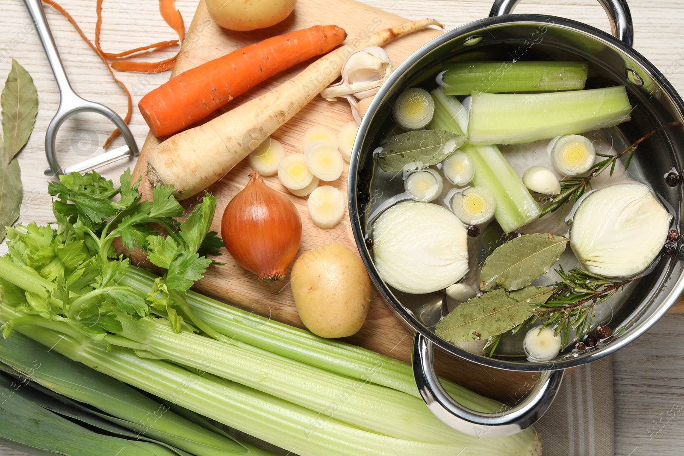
the depth at the surface at (448, 281)? Reply in plain English. It's 408 millimeters away.
camera to the rosemary sprig at (584, 183) distance pls
Reply in plain English. Roughly 404 millimeters.
Find the depth of the yellow onion at (262, 230). Reply in plain English. It's 423 millimeters away.
Which is farther from the spot the photo was taken from, the surface at (404, 280) or the surface at (89, 144)? Reply in plain English. It would be the surface at (89, 144).
Please report the distance between the lens and the surface at (81, 206). Reply in plain English. It's about 409 millimeters away.
Length of the straight line joining the surface at (81, 206) and the yellow onion at (262, 230)? Reply in plain English. Estimated: 136 millimeters.
